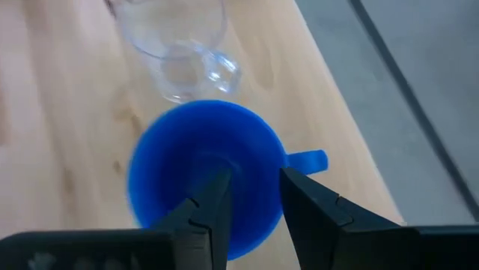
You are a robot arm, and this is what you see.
From the tips of the fingers, how far forward along the approach axis is the handle located at column 225, row 73? (in inches)
Answer:
approx. 6.2 inches
From the tips of the fingers, how far forward along the approach axis is the blue mug located at column 208, row 136? (in inches)
Answer:
approx. 2.0 inches
Can you confirm the jaws are lined up with the blue mug located at column 208, row 136 to within 0.6 inches?
Answer:
no
what correction lines the end effector up with the handle located at column 225, row 73? horizontal and vertical
(in inches)
Answer:
left: 1.0 inches / up: 1.0 inches
